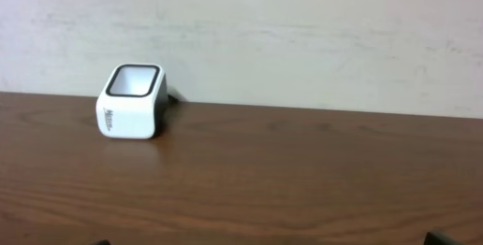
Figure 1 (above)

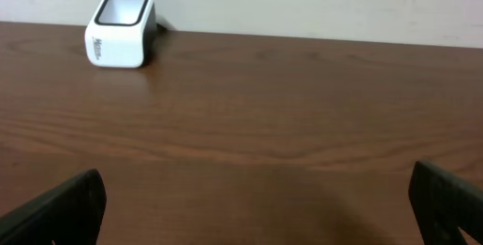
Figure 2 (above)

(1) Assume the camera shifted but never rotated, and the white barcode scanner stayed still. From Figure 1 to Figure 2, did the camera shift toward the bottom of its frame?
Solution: yes
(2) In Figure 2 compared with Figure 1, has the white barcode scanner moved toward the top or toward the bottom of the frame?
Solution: toward the top
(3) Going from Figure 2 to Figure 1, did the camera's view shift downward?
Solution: no
